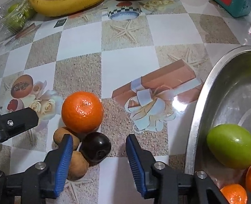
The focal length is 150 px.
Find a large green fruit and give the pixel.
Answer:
[231, 146]

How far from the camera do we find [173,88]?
15.0cm

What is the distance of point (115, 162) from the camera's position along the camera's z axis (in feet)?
0.441

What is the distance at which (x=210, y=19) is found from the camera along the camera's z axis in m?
0.174

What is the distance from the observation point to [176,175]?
0.072m

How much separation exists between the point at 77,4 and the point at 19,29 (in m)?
0.171

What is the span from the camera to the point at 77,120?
0.122 meters

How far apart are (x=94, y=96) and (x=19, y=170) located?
14.3 centimetres

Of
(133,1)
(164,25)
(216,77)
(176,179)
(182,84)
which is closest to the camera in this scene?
(176,179)

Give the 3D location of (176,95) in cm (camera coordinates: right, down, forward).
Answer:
(5.3, -0.7, 14.7)

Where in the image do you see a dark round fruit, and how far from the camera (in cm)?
[96, 148], 12.2 cm

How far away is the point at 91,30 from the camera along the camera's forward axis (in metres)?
0.194

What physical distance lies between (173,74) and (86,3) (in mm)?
187

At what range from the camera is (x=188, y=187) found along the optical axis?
71 mm

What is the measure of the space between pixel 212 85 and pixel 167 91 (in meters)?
0.050

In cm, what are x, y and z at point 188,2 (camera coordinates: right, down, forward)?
(11.7, -16.5, 19.3)

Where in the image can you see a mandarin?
(82, 111)

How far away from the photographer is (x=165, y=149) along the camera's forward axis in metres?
0.132

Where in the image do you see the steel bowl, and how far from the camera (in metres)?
(202, 103), 0.109 metres

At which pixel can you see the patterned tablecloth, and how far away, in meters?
(122, 47), 0.175 meters

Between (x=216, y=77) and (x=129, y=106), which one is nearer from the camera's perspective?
(x=216, y=77)

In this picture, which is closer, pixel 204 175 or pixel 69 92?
pixel 204 175
